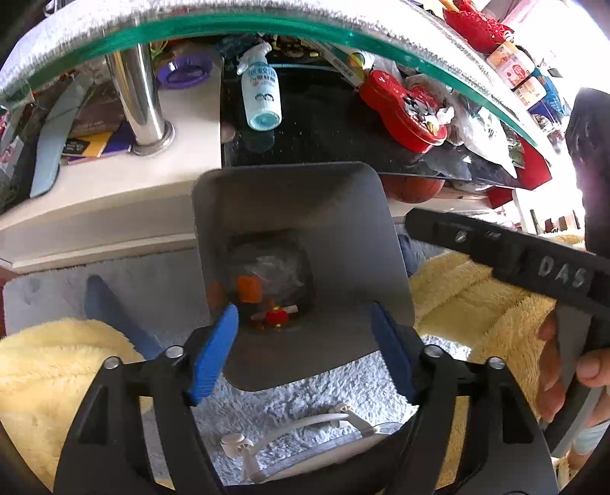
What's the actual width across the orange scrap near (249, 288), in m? Close to 0.021 metres.
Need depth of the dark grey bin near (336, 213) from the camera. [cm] Estimated at 22.1 centimetres.
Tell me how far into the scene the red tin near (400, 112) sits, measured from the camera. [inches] Maybe 10.9 inches.
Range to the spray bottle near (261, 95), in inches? About 8.4 inches.
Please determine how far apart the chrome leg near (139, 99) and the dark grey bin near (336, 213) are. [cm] 21.3 centimetres
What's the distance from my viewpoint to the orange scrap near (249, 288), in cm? I'd estimate 18.3 centimetres.
